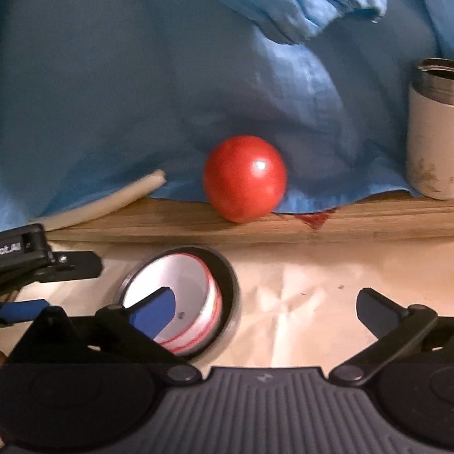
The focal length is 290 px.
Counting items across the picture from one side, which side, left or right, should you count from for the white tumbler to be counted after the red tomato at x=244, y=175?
left
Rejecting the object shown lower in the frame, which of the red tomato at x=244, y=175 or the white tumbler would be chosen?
the white tumbler
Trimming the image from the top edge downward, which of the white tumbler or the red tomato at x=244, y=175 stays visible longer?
the red tomato
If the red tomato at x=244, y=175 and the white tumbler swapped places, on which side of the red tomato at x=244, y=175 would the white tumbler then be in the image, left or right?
left
